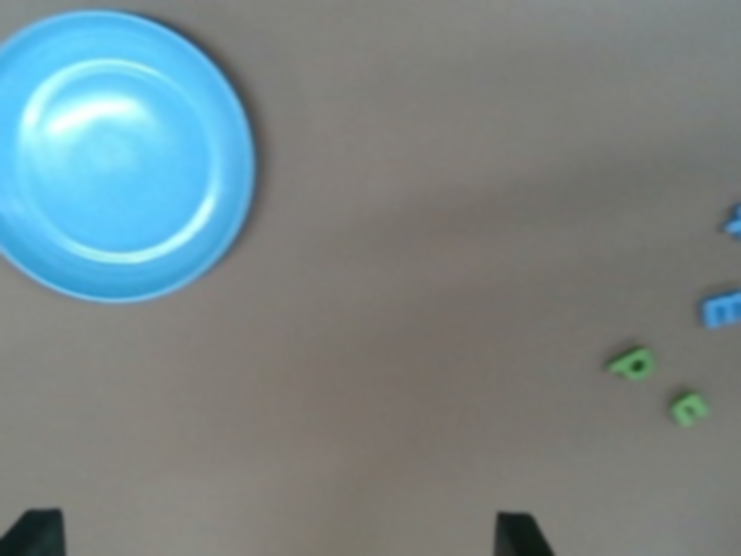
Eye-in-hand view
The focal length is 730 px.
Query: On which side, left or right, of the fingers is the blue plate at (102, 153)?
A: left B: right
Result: A: left
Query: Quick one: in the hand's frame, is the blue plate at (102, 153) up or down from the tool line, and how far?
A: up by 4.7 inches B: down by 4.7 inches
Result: A: up by 4.7 inches
